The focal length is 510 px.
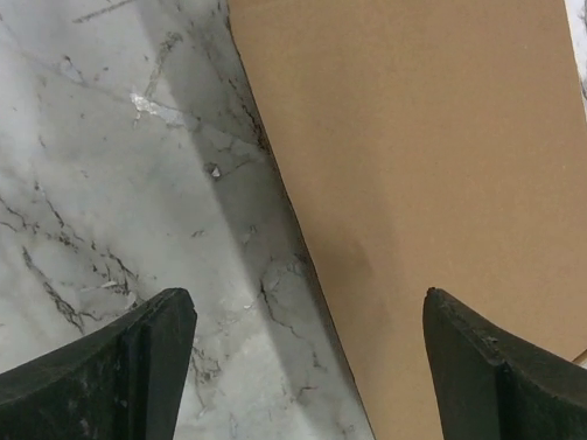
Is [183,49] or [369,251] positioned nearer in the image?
[369,251]

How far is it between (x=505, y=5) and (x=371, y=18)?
0.060 meters

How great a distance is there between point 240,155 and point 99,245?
62 mm

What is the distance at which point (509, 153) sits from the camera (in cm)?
18.7

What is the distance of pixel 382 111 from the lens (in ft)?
0.532

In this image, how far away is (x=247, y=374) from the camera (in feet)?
0.693

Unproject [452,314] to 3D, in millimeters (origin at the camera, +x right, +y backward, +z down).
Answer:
(37, -114, 22)

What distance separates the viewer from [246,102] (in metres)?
0.202

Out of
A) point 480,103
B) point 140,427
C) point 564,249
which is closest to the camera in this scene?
point 140,427

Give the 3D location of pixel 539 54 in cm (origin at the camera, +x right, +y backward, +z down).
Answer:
(9.5, -19.1, -6.4)

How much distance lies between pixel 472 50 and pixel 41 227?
0.161m

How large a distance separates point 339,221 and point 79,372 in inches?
3.64

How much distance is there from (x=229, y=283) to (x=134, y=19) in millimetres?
103

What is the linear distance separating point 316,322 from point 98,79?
0.423 ft

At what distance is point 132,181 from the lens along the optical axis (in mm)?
188

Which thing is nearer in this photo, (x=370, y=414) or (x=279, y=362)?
(x=370, y=414)

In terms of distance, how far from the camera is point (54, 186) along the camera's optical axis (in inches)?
7.01

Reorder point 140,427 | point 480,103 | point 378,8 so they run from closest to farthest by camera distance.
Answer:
1. point 140,427
2. point 378,8
3. point 480,103

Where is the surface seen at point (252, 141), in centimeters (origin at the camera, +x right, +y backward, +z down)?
(-1.6, -20.4, -3.1)

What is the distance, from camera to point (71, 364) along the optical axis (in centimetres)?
9.0

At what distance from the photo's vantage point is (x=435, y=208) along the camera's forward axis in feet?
0.573

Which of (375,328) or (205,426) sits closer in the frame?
(375,328)

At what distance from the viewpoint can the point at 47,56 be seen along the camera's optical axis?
174 mm
